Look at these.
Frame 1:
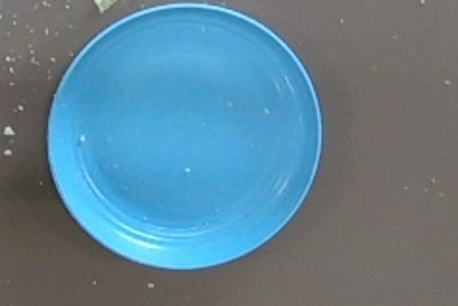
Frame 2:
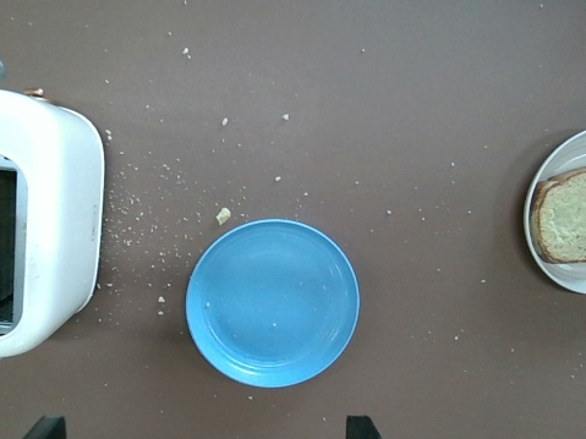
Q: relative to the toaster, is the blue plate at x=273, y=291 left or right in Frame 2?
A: right
